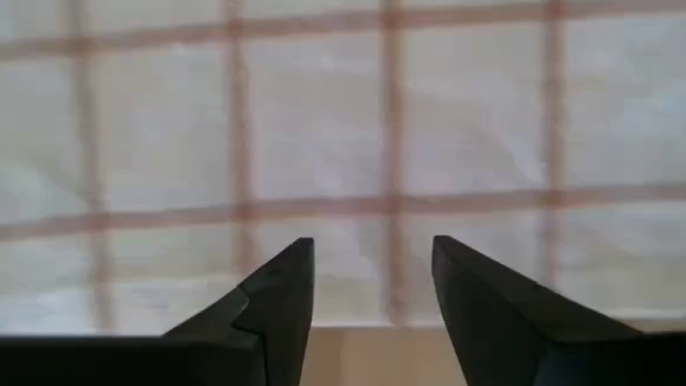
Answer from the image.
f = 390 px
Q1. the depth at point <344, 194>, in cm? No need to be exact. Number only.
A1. 16

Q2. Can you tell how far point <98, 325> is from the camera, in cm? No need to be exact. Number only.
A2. 18

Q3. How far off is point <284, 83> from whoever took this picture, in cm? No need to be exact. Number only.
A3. 16

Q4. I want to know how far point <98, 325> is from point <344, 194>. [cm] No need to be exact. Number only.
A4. 13

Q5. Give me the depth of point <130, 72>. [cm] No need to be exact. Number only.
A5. 16

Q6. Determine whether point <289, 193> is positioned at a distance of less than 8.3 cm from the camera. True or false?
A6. False.

